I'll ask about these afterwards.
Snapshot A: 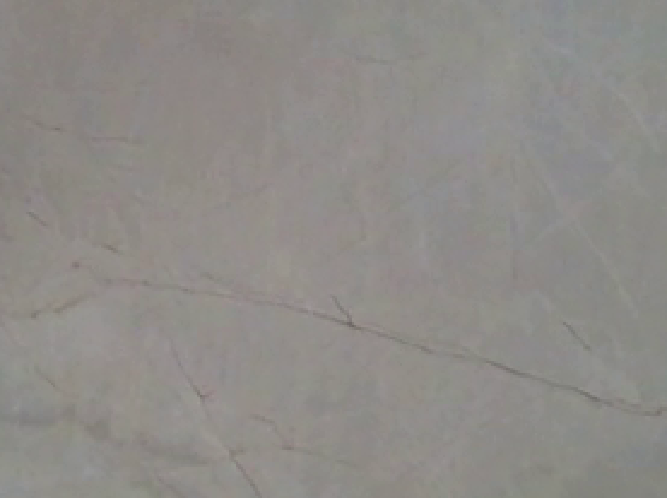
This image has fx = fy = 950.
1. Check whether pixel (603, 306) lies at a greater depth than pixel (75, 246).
No
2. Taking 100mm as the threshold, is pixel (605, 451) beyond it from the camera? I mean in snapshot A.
Yes
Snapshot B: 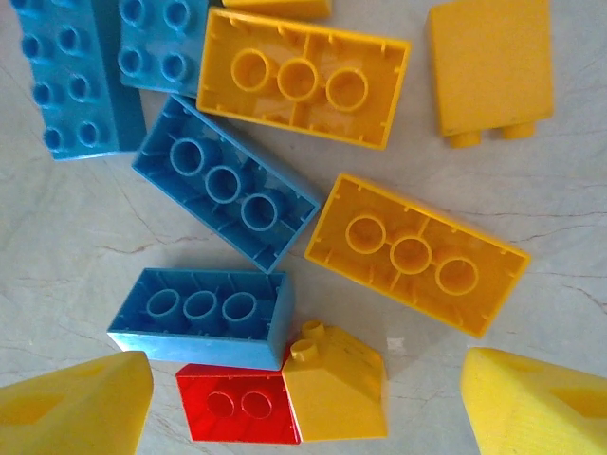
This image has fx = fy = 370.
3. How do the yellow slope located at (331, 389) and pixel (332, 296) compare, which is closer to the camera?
yellow slope located at (331, 389)
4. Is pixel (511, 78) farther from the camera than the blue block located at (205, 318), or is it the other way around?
blue block located at (205, 318)
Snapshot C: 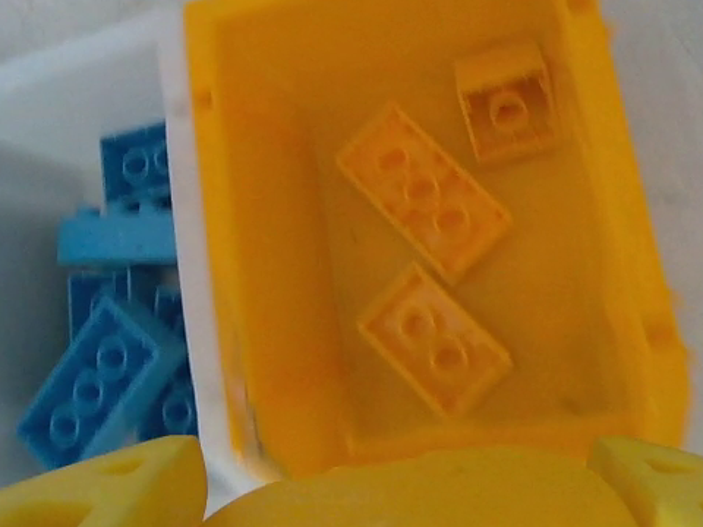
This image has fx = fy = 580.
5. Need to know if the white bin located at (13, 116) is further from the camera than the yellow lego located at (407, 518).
Yes
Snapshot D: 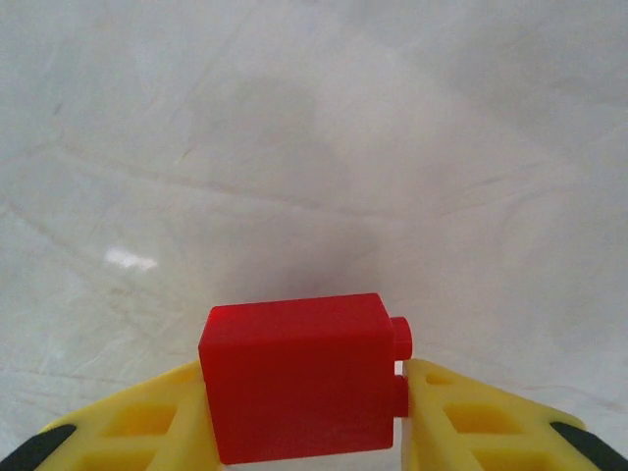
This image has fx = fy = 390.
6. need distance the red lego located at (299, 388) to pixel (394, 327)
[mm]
24
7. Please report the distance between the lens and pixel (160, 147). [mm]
92
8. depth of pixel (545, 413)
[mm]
64
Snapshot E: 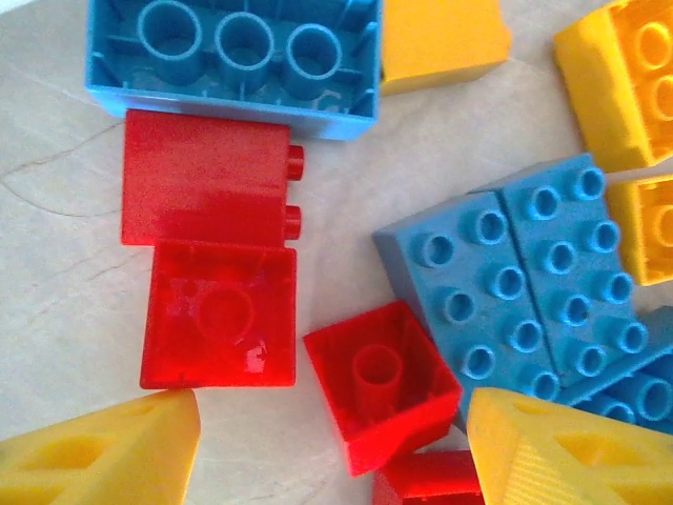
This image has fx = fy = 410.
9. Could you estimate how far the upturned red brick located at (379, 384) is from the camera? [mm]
110
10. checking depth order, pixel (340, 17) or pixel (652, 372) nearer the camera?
pixel (340, 17)
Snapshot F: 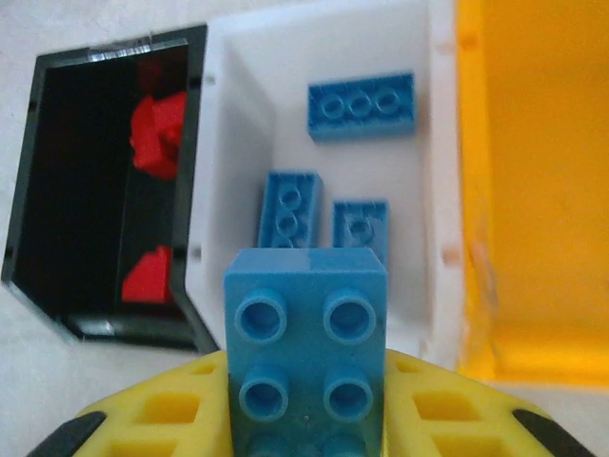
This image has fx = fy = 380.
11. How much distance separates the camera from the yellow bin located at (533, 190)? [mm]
206
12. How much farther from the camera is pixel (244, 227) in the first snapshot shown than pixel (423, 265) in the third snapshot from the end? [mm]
99
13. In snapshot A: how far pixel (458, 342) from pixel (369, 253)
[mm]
26
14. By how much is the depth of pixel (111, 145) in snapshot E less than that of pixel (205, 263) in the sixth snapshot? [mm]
66
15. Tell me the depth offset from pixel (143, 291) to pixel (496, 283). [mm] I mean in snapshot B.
-30
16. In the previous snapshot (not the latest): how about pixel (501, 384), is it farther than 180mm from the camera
No
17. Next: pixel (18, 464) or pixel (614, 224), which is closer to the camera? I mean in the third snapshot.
pixel (614, 224)
